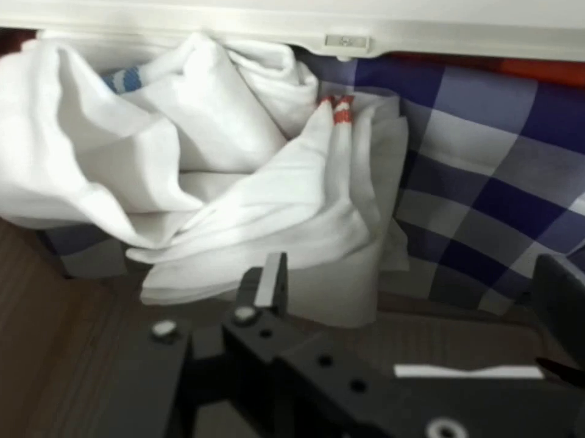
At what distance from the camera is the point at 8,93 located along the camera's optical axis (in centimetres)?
19.8

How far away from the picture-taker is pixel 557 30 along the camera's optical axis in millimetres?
187

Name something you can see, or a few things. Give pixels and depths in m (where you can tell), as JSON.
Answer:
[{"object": "checked cloth", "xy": [482, 164], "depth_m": 0.243}, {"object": "blue-striped cloth", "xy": [177, 113], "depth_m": 0.219}, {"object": "red-striped towel", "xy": [298, 219]}]

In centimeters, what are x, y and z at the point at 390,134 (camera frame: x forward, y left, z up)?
(23.0, -5.1, 4.4)

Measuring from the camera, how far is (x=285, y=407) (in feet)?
0.320

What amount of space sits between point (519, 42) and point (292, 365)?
0.593 feet

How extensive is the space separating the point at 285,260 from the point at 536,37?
0.495 ft

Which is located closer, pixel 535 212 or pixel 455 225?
pixel 535 212

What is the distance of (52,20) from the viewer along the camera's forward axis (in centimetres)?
22.7

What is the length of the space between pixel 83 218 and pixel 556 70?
9.38 inches

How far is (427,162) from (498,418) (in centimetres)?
19.1

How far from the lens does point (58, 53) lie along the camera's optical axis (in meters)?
0.180

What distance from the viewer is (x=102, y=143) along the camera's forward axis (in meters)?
0.207

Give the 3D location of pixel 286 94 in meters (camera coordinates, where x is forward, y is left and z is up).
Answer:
(0.218, 0.003, 0.060)

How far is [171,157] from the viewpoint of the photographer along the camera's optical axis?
223 millimetres

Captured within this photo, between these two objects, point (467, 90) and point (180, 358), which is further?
point (467, 90)

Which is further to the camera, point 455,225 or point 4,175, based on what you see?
point 455,225

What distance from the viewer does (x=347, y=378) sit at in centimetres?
8.6
